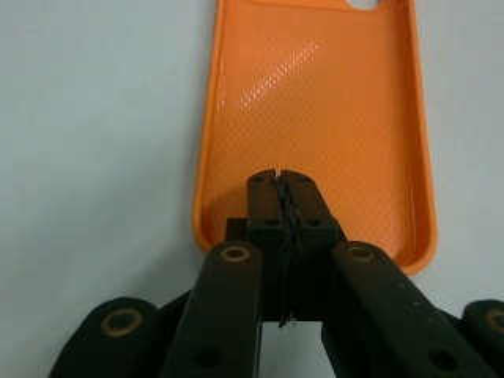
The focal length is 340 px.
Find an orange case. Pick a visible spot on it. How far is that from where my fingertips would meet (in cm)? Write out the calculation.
Where the fingertips would meet: pixel (274, 212), depth ≈ 11.4 cm
Orange case: pixel (314, 114), depth ≈ 12.6 cm
Ahead = object depth - fingertip depth = 12.6 - 11.4 = 1.2 cm
Right of the fingertips ≈ 1.6 cm
Down from the fingertips ≈ -3.5 cm
Distance = √(ahead² + right² + down²) = √(1.2² + 1.6² + (-3.5)²) = 4.0 cm
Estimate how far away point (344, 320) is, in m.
0.065
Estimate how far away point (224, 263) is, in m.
0.065
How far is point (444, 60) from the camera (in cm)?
13.8
